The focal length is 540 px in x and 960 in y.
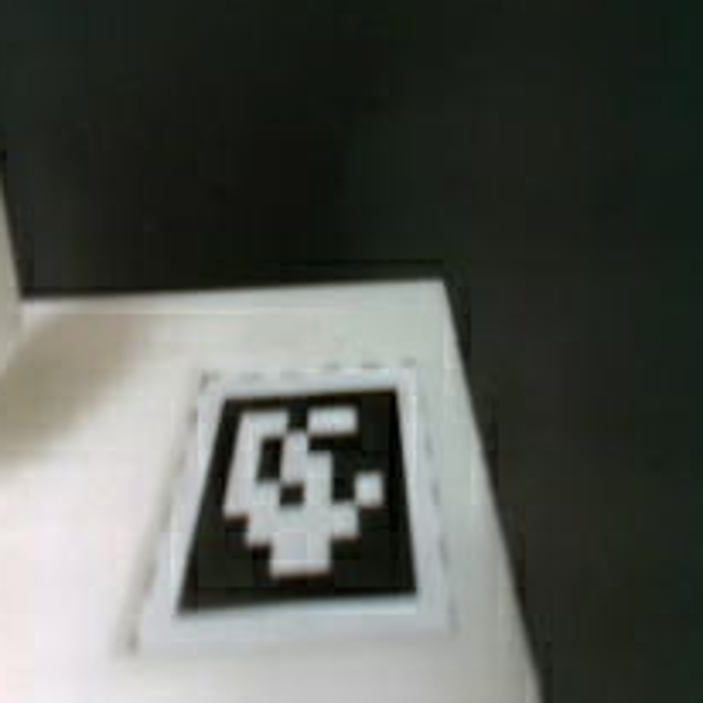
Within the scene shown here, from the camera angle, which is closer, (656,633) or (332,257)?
(332,257)

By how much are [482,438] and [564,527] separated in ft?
0.099

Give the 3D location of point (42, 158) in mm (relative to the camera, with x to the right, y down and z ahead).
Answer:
(-68, -24, 120)

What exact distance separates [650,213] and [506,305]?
3.5cm

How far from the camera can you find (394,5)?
11.3cm

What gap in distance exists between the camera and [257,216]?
0.125m

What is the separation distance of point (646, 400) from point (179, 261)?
120 millimetres

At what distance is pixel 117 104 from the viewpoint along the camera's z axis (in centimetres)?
11.8

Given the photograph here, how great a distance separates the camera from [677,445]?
144 mm

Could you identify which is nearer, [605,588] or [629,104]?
[629,104]

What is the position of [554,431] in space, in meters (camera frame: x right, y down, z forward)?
(0.054, 0.012, 0.142)

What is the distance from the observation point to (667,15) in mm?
115

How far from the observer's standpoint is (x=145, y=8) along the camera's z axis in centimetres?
11.3

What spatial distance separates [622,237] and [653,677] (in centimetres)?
8.6

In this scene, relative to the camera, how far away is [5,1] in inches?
4.40

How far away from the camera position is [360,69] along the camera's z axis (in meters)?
0.117

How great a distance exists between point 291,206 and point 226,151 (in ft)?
0.052

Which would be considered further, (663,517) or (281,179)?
(663,517)

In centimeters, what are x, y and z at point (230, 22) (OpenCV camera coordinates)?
(-2.5, -3.9, 11.4)

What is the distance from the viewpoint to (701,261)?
0.130 m

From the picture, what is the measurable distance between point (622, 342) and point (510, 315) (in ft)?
0.098
